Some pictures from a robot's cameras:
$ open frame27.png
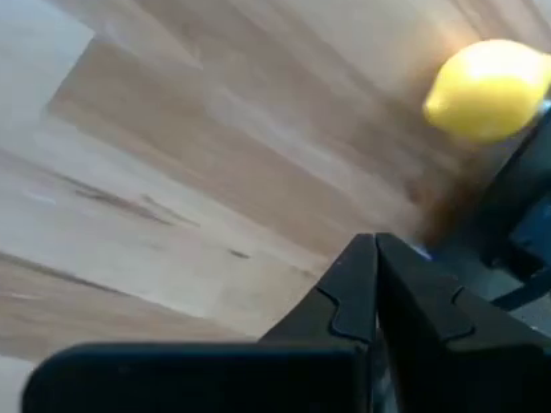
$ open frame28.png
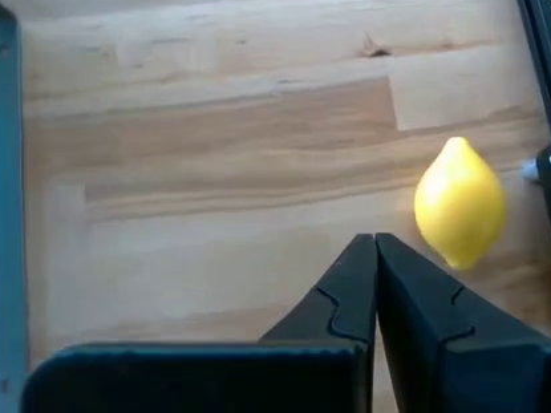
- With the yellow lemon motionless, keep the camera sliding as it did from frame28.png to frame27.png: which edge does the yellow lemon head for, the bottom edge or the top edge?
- the top edge
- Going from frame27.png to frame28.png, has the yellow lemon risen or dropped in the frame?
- dropped
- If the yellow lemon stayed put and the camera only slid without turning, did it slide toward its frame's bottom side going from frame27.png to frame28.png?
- no
